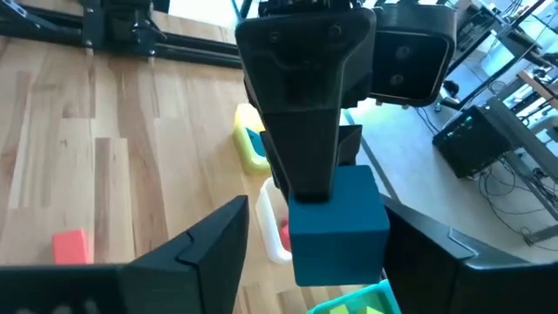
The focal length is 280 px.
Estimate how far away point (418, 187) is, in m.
2.276
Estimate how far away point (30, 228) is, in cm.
33.8
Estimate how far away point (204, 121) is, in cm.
55.7
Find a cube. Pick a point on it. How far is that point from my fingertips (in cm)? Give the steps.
Where the fingertips would meet: pixel (311, 205), depth ≈ 10.9 cm
Cube: pixel (336, 228), depth ≈ 8.9 cm
Forward = object depth − fingertip depth = 8.9 − 10.9 = -2.0 cm
Right of the fingertips ≈ 0.6 cm
Down from the fingertips ≈ 0.4 cm
Straight-line distance = √(forward² + right² + down²) = √((-2.0)² + 0.6² + 0.4²) = 2.1 cm
